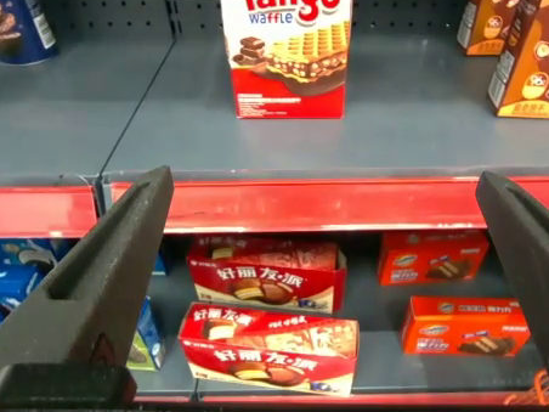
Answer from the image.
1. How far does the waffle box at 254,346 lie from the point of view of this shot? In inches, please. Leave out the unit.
20.9
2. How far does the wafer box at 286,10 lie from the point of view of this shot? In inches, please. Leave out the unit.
13.1
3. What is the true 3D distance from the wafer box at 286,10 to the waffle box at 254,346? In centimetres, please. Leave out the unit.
41.7
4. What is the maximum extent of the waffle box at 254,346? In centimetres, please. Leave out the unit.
24.0
